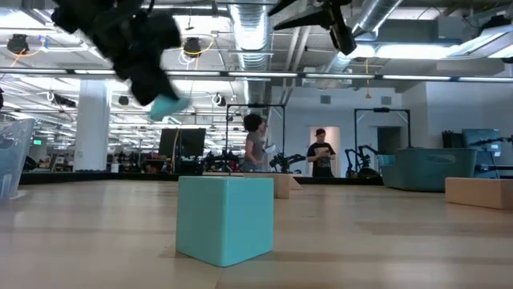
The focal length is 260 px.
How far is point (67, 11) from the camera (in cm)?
35.8
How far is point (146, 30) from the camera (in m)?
0.36
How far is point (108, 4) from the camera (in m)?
0.37
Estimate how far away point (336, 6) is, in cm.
35.6
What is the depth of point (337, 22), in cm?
37.9
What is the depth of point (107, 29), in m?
0.27
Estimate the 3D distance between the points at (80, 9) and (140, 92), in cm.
12.9
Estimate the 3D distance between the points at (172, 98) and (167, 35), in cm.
10.6
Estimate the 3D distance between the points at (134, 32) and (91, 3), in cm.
6.9
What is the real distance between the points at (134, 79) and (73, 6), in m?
0.14
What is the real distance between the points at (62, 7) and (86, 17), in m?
0.05
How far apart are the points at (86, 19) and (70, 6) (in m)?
0.03
